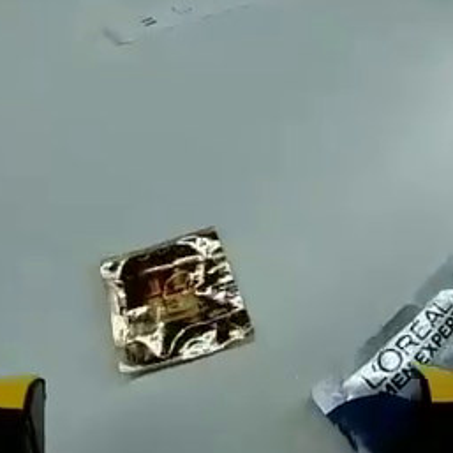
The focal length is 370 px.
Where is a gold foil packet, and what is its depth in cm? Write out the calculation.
Location: (175, 298)
Opposite edges: (112, 321), (235, 282)
Size in the image = √((235 - 112)² + (321 - 282)²) = 129 px
Physical size ≈ 6.3 cm
Depth = focal length · physical size / size in the image = 370 · 6.3 / 129 = 18.1 cm
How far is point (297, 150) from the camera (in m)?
0.235
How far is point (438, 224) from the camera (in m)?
0.200
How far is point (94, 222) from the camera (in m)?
0.205
